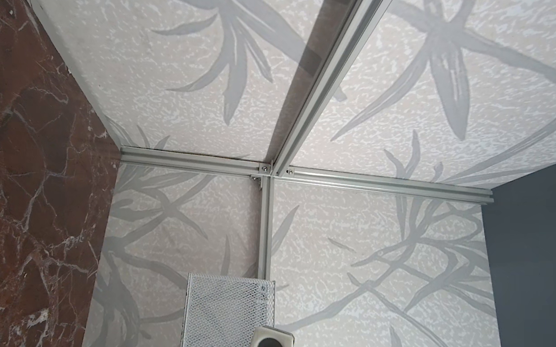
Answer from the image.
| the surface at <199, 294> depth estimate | 23 inches |
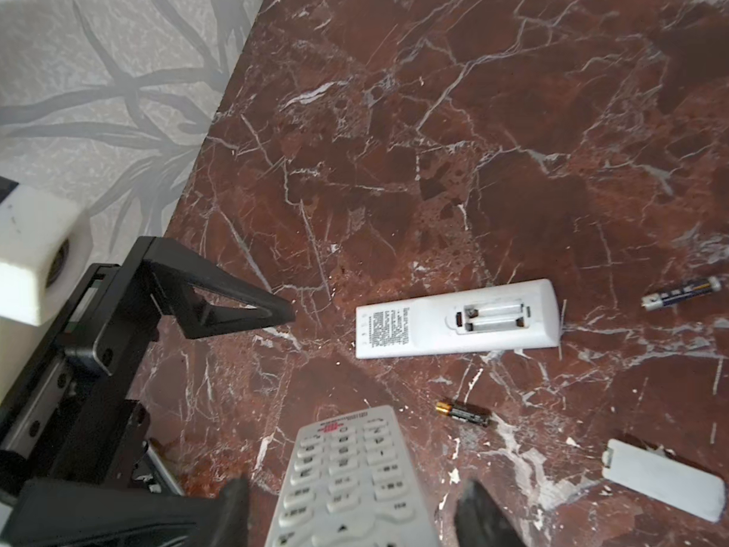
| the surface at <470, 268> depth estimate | 15 inches |
